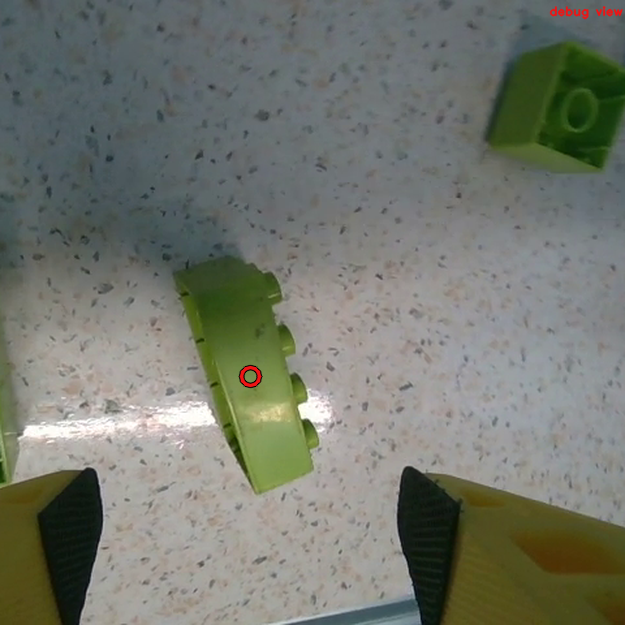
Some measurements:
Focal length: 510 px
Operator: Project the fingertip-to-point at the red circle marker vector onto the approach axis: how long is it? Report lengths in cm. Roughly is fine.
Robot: 5
